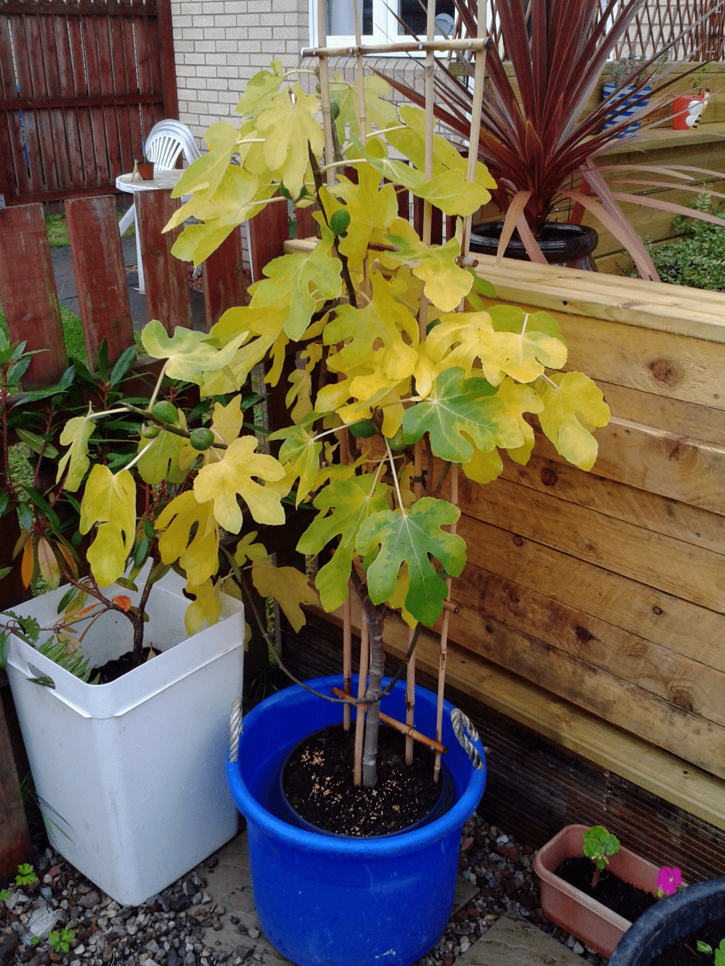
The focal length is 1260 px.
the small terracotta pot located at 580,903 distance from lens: 2.51 m.
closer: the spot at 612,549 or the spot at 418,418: The spot at 418,418.
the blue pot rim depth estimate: 2.25 m.
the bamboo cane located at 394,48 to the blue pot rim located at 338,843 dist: 1.37 m.
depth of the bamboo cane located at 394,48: 2.04 m.
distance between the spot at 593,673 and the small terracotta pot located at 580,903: 0.46 m.
